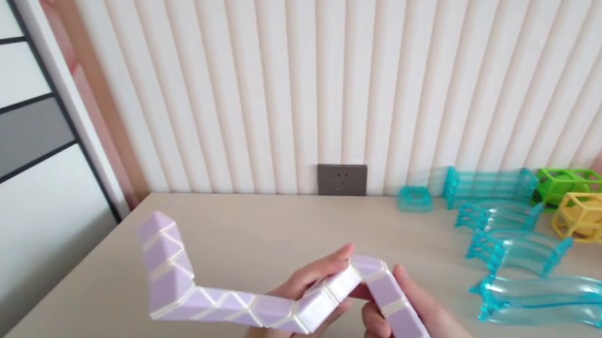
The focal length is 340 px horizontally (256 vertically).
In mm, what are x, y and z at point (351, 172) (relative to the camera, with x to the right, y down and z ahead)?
(93, 7, 613)

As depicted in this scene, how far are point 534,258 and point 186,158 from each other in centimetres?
57.5

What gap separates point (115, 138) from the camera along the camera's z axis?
0.635m

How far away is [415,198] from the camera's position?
1.982ft

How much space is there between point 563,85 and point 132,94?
2.170 feet

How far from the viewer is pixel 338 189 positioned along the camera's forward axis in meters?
0.647

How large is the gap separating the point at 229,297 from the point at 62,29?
0.507 m

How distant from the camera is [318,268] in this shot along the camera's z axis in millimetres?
326

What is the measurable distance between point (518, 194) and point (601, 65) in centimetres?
32.3

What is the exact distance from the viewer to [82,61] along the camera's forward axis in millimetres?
517

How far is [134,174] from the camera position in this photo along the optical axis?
0.702 meters

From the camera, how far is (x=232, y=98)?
1.747ft

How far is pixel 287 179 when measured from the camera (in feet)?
2.137

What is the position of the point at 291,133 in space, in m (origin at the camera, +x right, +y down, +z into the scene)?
(-0.013, -0.079, 0.568)

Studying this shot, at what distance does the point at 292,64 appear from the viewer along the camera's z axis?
0.471 metres

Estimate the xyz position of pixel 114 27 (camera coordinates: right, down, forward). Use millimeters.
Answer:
(-253, -257, 466)
